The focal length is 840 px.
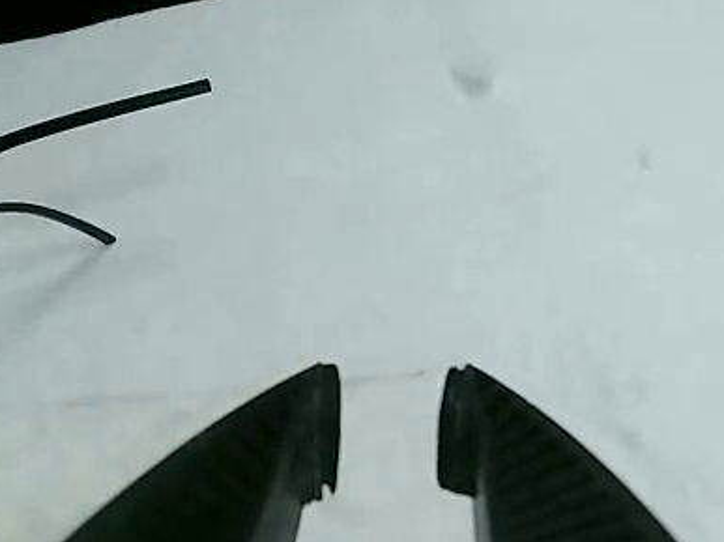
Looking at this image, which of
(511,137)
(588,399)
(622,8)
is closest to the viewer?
(588,399)

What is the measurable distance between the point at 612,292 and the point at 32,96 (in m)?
0.281

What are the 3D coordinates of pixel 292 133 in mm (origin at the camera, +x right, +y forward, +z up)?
(-29, 360, 59)

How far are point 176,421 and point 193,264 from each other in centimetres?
6.7

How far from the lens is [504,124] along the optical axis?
345 millimetres

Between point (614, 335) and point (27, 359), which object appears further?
point (27, 359)

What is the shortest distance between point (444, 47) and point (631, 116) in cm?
9.4

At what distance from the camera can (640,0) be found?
38.5 cm

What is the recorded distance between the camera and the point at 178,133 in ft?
1.216

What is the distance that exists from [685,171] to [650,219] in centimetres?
2.9

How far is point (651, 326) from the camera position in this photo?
0.899ft

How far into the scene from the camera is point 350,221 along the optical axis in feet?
1.058

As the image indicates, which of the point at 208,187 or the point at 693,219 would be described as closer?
the point at 693,219

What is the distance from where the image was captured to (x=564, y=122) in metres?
0.340

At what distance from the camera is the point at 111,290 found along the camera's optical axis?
0.318 m

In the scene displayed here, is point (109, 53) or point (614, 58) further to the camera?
point (109, 53)

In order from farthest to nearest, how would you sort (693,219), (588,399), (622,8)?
(622,8) > (693,219) > (588,399)

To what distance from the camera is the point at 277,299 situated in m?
0.303

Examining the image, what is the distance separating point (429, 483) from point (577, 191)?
129 mm

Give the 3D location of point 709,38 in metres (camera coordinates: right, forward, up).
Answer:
(0.151, 0.361, 0.101)

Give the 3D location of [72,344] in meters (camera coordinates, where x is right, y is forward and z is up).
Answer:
(-0.103, 0.304, -0.026)

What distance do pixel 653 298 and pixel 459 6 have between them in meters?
0.189

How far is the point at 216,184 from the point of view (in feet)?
1.137
